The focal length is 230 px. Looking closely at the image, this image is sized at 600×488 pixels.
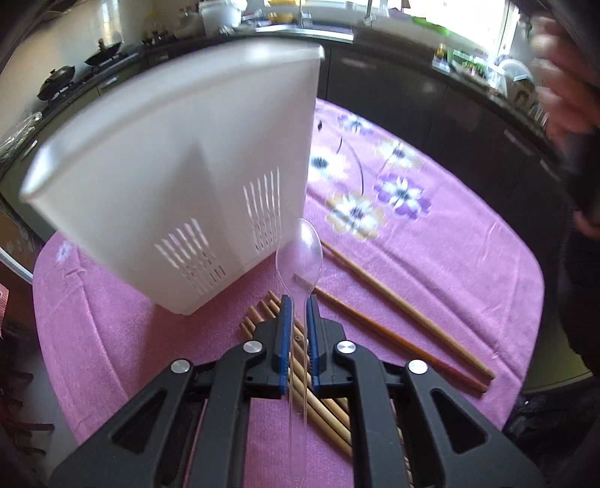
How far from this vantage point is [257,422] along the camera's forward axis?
140mm

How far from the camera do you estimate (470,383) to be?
148 millimetres

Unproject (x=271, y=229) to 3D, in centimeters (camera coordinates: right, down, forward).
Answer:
(-2.0, -1.3, 17.6)

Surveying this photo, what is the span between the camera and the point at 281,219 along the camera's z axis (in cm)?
17.4

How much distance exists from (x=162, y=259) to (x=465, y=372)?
0.267 meters

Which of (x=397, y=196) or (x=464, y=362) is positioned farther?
(x=397, y=196)

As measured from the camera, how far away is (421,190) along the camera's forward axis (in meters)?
0.266

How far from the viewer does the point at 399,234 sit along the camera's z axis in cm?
23.0

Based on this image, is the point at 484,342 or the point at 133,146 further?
the point at 484,342

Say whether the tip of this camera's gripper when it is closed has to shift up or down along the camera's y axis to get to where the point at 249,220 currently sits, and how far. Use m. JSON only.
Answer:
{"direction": "up", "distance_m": 0.052}

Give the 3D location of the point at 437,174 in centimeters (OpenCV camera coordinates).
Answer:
(20.8, -10.7, 28.6)

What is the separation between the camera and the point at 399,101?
615mm

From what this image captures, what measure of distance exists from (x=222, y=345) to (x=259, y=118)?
0.166 metres

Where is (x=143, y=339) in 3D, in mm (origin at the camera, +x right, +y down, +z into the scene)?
(-144, 86, 166)

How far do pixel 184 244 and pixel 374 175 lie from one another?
0.240 m

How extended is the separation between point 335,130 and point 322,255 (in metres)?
0.223

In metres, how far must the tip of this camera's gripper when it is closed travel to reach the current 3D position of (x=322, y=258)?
0.077

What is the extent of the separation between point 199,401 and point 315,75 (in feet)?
0.489

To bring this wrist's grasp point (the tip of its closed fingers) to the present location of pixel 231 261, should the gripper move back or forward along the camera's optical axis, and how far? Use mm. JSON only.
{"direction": "forward", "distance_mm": 36}

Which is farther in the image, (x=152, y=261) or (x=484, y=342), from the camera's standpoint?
(x=484, y=342)

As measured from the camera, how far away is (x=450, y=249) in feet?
0.729

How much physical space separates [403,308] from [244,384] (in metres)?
0.169

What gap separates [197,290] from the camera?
0.523ft

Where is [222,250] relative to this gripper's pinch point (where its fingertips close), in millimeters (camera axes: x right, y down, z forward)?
(-50, -32, 18)

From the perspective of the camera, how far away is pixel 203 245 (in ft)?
0.427

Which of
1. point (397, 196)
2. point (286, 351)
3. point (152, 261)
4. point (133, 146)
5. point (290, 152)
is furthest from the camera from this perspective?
point (397, 196)

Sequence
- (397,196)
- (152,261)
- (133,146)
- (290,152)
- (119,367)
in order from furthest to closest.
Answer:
(397,196), (119,367), (290,152), (152,261), (133,146)
